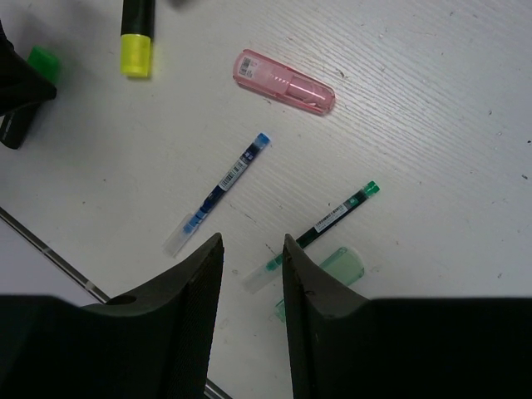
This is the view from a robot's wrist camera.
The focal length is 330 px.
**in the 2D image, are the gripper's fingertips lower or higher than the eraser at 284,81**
lower

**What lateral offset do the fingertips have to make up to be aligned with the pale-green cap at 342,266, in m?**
right: 0.066 m

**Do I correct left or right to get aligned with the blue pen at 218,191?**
left

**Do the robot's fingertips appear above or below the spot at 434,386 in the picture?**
above

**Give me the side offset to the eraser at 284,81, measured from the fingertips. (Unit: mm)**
right: 20 mm

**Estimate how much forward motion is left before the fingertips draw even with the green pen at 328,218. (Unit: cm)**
about 7.5 cm

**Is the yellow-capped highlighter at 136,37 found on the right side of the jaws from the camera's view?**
no

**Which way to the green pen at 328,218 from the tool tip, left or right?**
right

